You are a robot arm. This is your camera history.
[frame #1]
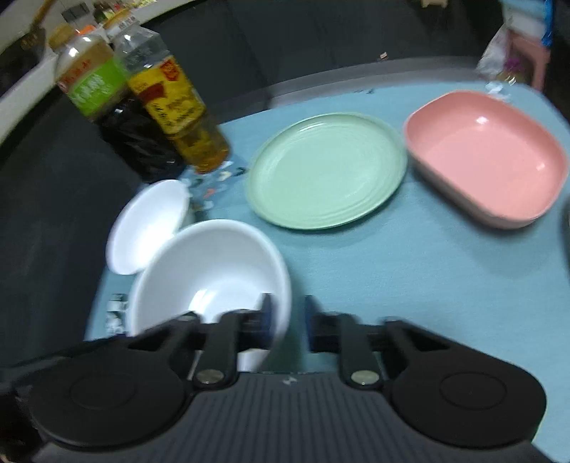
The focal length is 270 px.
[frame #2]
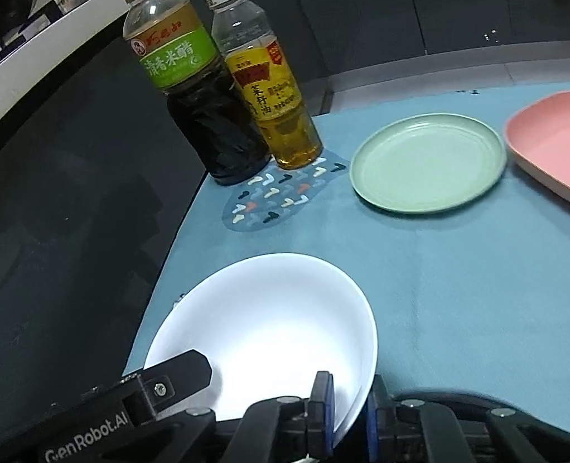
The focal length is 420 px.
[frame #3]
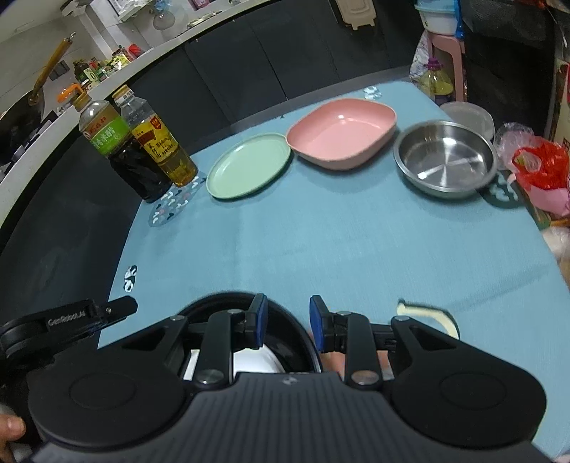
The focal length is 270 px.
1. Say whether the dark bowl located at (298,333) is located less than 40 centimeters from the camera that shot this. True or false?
True.
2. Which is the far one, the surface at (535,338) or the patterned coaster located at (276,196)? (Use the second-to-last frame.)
patterned coaster located at (276,196)
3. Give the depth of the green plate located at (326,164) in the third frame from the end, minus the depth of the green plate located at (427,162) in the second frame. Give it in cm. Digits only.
-13.1
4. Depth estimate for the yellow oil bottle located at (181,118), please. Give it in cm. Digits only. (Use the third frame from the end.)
23.2
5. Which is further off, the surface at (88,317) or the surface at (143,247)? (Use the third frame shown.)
surface at (143,247)
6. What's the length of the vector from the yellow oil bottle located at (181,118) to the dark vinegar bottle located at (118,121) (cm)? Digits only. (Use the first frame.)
8.5
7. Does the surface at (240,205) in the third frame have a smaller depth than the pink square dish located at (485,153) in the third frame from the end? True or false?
False.
